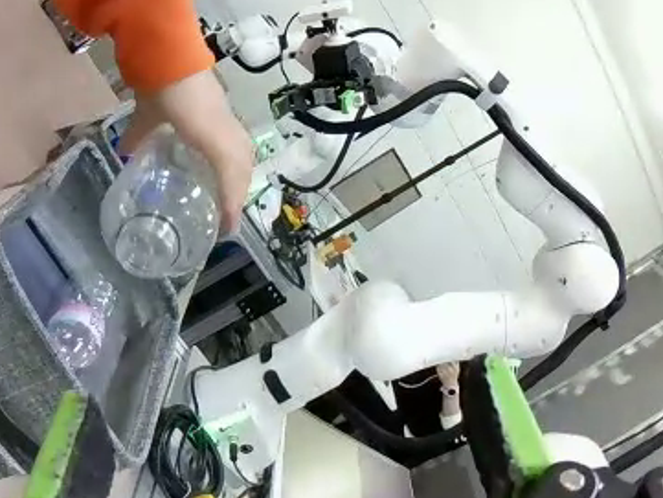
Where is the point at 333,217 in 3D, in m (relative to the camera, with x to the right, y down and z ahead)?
(0.008, -0.116, 2.485)

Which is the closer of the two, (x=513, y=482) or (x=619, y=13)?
(x=513, y=482)

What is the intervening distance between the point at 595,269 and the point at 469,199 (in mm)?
2420

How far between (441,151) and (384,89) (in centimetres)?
216.8

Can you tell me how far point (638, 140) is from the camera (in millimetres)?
3177

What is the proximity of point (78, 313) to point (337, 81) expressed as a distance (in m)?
0.511

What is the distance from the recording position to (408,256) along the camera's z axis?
3.401 metres

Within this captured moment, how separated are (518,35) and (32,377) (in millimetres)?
3074

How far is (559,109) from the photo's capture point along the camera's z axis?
3182mm

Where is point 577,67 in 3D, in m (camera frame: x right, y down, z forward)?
(1.247, -0.884, 3.100)

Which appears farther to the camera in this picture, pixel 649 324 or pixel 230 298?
pixel 649 324

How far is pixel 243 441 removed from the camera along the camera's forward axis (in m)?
1.065

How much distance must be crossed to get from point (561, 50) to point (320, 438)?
8.237ft

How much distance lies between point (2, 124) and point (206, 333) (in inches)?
63.47

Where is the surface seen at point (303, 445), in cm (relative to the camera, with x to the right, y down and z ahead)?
(-4.7, 37.7, 124.3)

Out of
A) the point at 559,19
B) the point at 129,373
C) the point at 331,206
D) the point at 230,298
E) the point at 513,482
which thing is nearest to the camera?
the point at 513,482

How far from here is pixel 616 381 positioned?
3.152 meters

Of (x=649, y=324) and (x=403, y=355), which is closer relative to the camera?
(x=403, y=355)

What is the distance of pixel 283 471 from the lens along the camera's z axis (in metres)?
1.143

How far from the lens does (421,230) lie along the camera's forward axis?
10.995 feet

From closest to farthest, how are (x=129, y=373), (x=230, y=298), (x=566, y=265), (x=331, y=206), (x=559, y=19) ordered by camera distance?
(x=129, y=373) < (x=566, y=265) < (x=230, y=298) < (x=331, y=206) < (x=559, y=19)

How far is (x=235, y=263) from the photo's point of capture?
7.204 ft

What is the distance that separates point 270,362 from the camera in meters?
1.045
